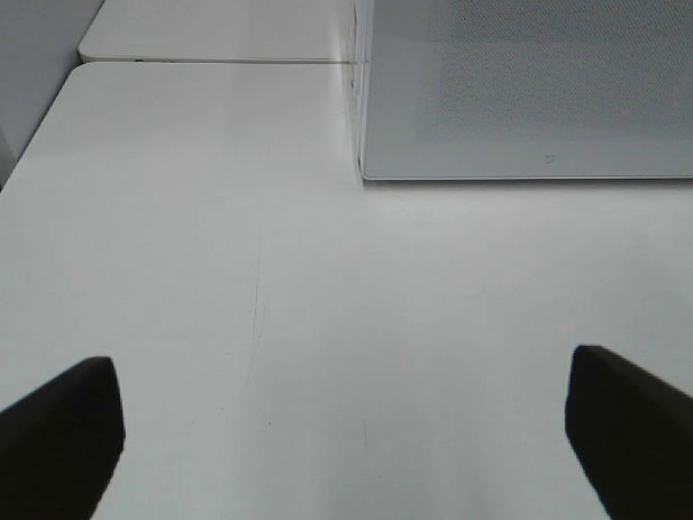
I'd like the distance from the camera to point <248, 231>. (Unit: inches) That's 20.1 inches.
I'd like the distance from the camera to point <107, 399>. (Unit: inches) That's 4.5 inches.
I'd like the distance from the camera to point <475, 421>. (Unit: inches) That's 15.7 inches.
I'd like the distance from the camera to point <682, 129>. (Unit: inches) That's 20.4 inches.
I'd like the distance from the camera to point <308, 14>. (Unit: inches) That's 30.9 inches.
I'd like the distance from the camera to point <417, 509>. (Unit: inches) That's 14.2 inches.
